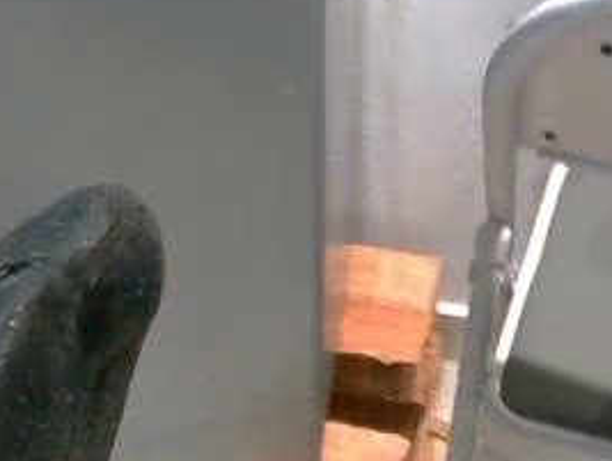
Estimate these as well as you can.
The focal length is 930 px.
1. At what distance from the camera does pixel (x=571, y=145) appear, in cm? Leave out the unit.
50.2
2. Order pixel (x=521, y=423) and pixel (x=438, y=322) by distance to the camera: which is closest?
pixel (x=521, y=423)
3. I want to know how far pixel (x=404, y=342) is from the camera. Measure in cm. Leave out the unit.
94.3
4. Could you figure out which of pixel (x=152, y=255) and pixel (x=69, y=278) is farther away?
pixel (x=152, y=255)
5. Find the depth of pixel (x=3, y=388). Measure in cm. Leave out the unit.
6.8
6. Pixel (x=521, y=423) is how far from pixel (x=404, y=342), in cm? Leave out the unit.
34.1
